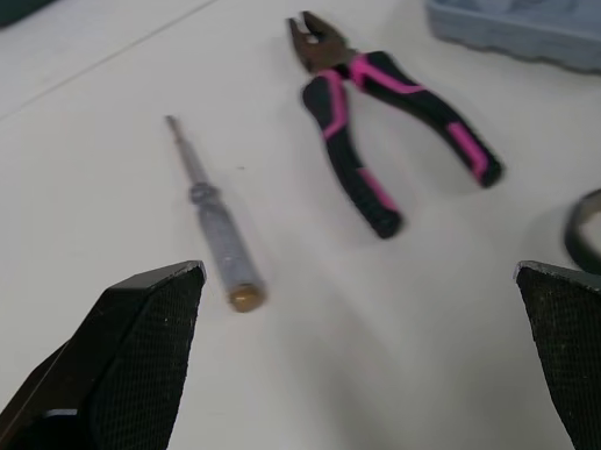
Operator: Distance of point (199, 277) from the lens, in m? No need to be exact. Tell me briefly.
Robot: Point (199, 277) appears at a camera distance of 0.10 metres.
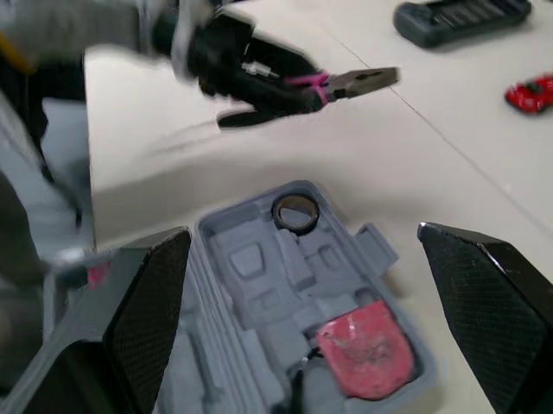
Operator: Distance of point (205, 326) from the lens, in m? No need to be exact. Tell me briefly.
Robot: Point (205, 326) appears at a camera distance of 0.25 metres.
